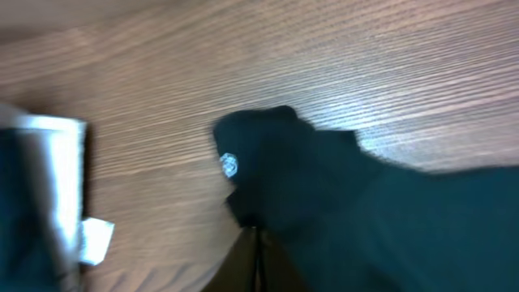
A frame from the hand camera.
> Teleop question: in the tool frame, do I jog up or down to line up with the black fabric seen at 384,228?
Down.
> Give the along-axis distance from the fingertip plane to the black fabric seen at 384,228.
0.095m.
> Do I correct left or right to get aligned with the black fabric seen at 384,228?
Right.
